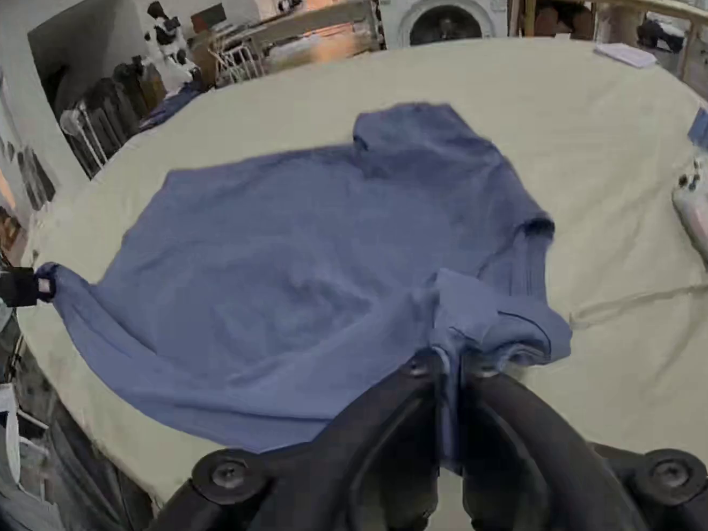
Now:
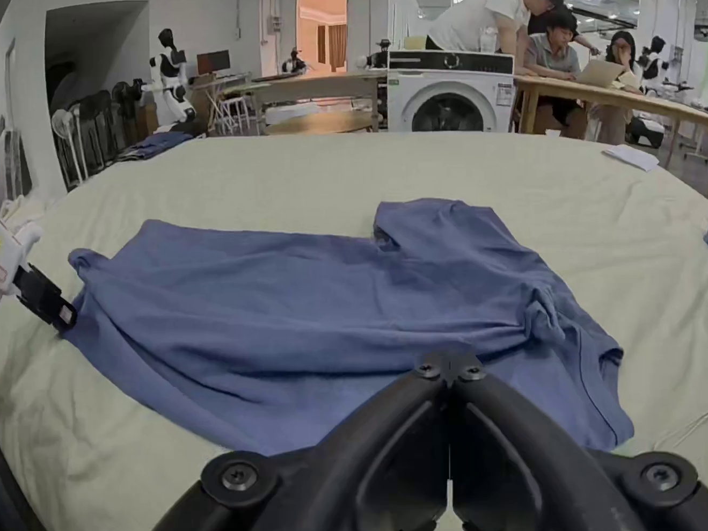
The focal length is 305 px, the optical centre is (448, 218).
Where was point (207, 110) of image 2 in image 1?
[212, 65]
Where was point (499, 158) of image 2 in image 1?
[478, 61]
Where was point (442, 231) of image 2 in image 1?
[406, 128]
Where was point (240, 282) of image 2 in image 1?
[246, 197]
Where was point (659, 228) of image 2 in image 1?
[633, 120]
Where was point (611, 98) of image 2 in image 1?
out of view
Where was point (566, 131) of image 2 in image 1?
[574, 34]
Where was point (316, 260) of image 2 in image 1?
[304, 168]
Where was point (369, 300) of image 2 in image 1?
[343, 192]
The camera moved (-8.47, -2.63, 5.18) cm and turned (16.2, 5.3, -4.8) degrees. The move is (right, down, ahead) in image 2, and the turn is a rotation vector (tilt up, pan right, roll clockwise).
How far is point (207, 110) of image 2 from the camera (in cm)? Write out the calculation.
Same point in image 1: (212, 65)
Lens distortion: too large to triangulate
Estimated depth ~ 341.1 cm
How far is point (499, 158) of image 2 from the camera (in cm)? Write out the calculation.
Same point in image 1: (478, 61)
Lens distortion: too large to triangulate
Estimated depth ~ 72.6 cm
